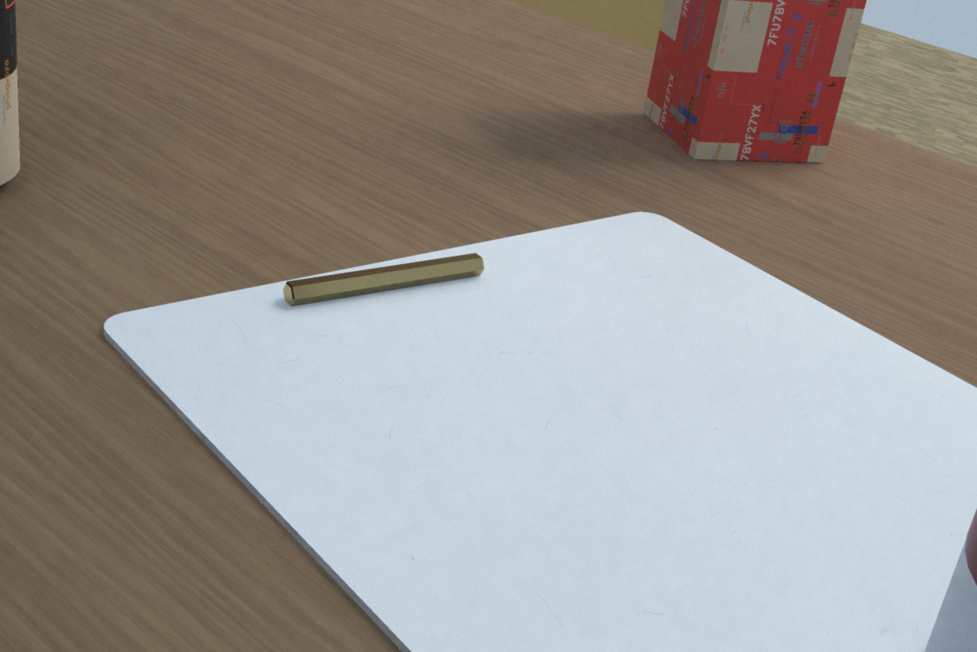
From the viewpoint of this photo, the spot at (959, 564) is 0.309m away.
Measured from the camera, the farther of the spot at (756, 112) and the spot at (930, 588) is the spot at (756, 112).
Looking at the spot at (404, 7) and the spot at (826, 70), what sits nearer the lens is the spot at (826, 70).
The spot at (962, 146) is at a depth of 3.844m.
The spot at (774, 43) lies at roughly 0.632m from the camera.
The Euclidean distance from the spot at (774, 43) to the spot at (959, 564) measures 0.376m.
